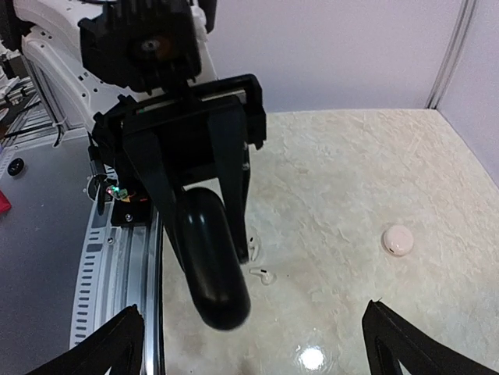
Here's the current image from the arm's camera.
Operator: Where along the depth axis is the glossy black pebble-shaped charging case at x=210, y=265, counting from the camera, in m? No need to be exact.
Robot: 0.10
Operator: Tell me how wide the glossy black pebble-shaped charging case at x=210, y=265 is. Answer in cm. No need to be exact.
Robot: 2
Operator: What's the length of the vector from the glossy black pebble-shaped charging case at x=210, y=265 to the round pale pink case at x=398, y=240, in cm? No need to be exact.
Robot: 34
